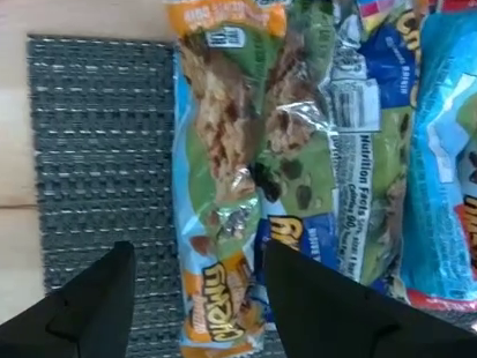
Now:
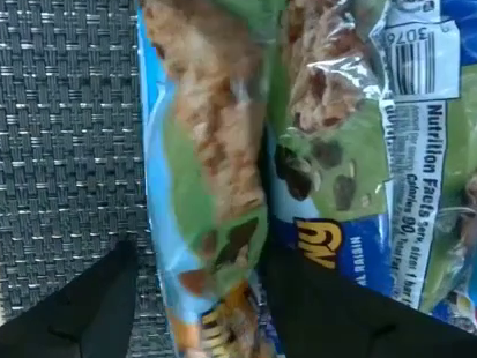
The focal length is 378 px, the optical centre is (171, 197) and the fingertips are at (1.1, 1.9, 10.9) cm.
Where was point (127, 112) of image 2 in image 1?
[146, 137]
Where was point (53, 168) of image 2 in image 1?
[90, 178]
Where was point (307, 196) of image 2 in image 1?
[277, 200]
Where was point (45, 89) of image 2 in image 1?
[87, 120]
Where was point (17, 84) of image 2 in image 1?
[67, 116]
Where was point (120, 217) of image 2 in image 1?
[138, 216]
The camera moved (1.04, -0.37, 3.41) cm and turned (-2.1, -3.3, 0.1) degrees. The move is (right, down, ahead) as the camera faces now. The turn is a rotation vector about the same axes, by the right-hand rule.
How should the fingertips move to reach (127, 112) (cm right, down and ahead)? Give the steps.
Same point in image 1: (146, 137)
Lens distortion: small
Corrected for the turn = (146, 137) rotated by (2.1, 3.3, -0.1) degrees = (168, 123)
Shift in x = 168 - 127 = 41 px
Pixels from centre = 168 - 171 = -3 px
Depth = (focal length * move right - pixels from centre * move ahead) / shift = (378 * 1.04 - (-3) * 3.41) / 41 = (393.12 - (-10.23)) / 41 = 403.35 / 41 = 9.8 cm
Right of the camera = (x - centre x) * depth / focal length = (127 - 171) * 9.8 / 378 = -1.1 cm
Down from the camera = (y - centre y) * depth / focal length = (112 - 197) * 9.8 / 378 = -2.2 cm
Offset = (right, down, depth) - fingertips = (-1.1, -2.2, 9.8) - (1.1, 1.9, 10.9) = (-2.2, -4.1, -1.1) cm
Between the fingers? no
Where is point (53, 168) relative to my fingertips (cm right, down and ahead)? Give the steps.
Same point in image 1: (90, 178)
Lens distortion: small
Corrected for the turn = (90, 178) rotated by (2.1, 3.3, -0.1) degrees = (112, 164)
Shift in x = 112 - 53 = 59 px
Pixels from centre = 112 - 171 = -59 px
Depth = (focal length * move right - pixels from centre * move ahead) / shift = (378 * 1.04 - (-59) * 3.41) / 59 = (393.12 - (-201.19)) / 59 = 594.31 / 59 = 10.1 cm
Right of the camera = (x - centre x) * depth / focal length = (53 - 171) * 10.1 / 378 = -3.2 cm
Down from the camera = (y - centre y) * depth / focal length = (168 - 197) * 10.1 / 378 = -0.8 cm
Offset = (right, down, depth) - fingertips = (-3.2, -0.8, 10.1) - (1.1, 1.9, 10.9) = (-4.3, -2.7, -0.8) cm
Between the fingers? no
